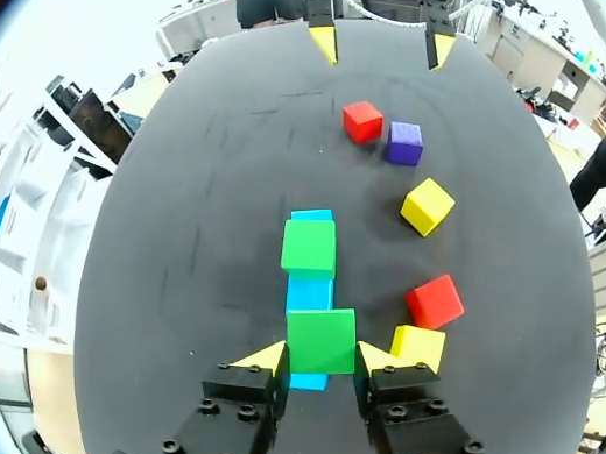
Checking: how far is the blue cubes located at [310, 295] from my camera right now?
Its depth is about 15.7 cm.

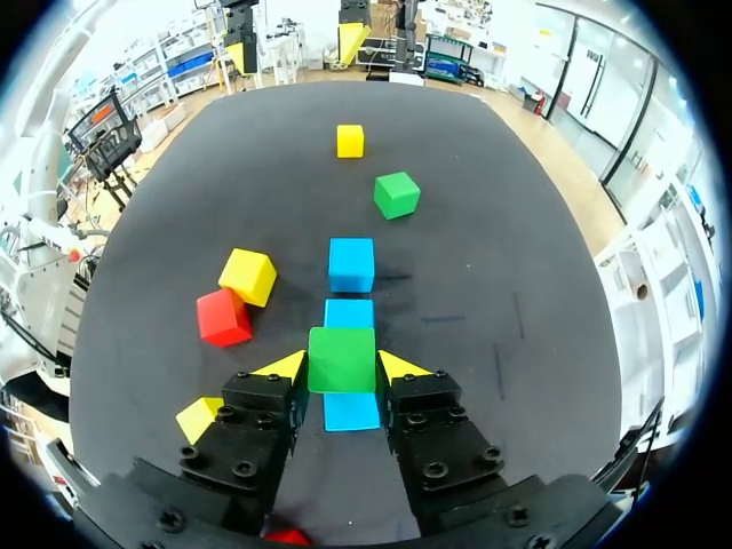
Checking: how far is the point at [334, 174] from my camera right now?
Its depth is about 25.4 cm.

